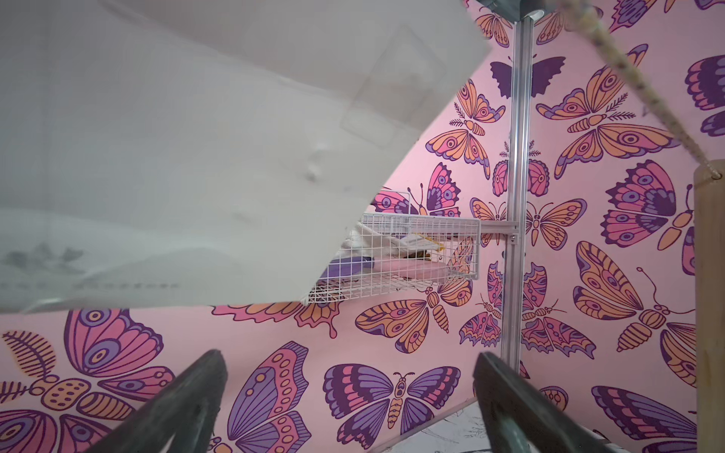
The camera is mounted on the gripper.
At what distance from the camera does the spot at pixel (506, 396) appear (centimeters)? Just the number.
7.6
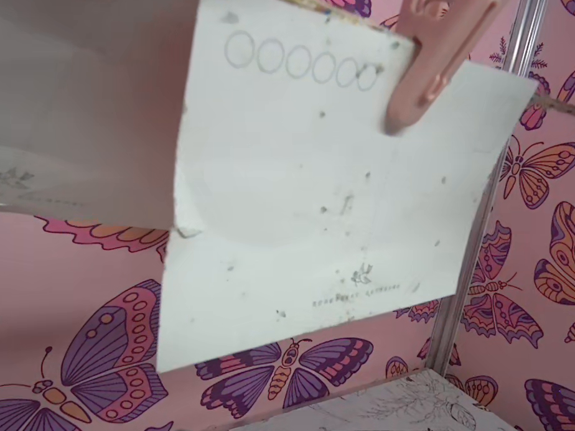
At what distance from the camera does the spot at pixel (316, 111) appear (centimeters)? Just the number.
11.6
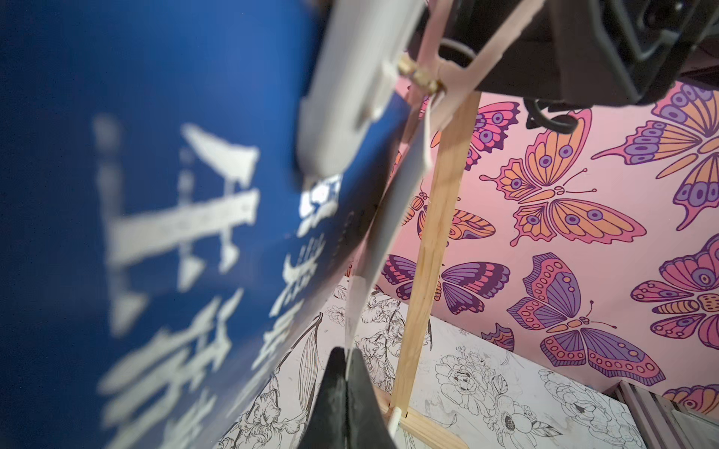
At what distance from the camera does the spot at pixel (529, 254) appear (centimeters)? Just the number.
53.6
